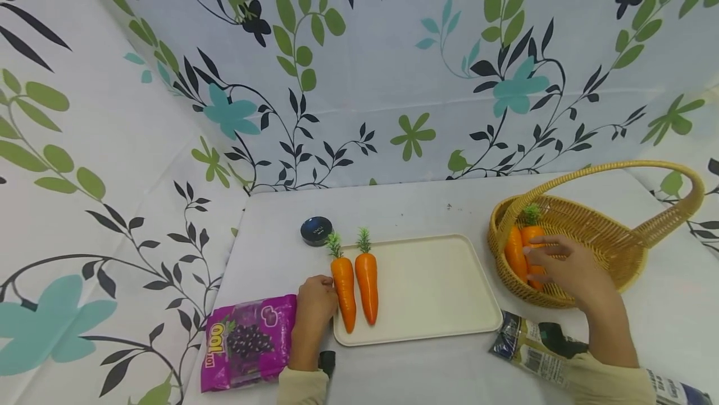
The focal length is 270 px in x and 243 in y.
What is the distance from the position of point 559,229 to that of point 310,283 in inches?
21.59

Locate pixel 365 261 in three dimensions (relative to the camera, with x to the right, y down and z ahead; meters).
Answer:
(0.003, 0.132, 0.548)

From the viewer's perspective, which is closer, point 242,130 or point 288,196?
point 242,130

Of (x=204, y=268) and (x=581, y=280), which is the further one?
(x=204, y=268)

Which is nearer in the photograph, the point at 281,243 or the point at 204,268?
the point at 204,268

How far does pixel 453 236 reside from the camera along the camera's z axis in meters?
0.604

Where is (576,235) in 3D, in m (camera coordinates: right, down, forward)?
(0.458, 0.079, 0.583)

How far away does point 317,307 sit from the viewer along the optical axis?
1.381ft

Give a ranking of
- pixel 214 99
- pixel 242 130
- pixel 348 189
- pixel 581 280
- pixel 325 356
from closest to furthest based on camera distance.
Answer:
pixel 581 280 < pixel 325 356 < pixel 214 99 < pixel 242 130 < pixel 348 189

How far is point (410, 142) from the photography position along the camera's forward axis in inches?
24.38

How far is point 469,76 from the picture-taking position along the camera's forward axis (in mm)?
506

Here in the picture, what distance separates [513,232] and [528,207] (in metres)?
0.070

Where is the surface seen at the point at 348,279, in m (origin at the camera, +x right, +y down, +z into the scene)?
(-0.030, 0.167, 0.530)

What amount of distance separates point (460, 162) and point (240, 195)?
0.572 meters

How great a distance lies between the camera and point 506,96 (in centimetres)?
54.6

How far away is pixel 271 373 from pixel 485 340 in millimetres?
352

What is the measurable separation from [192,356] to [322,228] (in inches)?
13.46

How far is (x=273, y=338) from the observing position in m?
0.432

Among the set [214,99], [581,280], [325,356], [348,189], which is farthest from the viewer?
[348,189]

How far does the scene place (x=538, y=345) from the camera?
0.432 meters

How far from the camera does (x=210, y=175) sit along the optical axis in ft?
1.864

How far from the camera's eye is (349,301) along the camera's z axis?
19.87 inches

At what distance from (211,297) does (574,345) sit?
2.019 feet
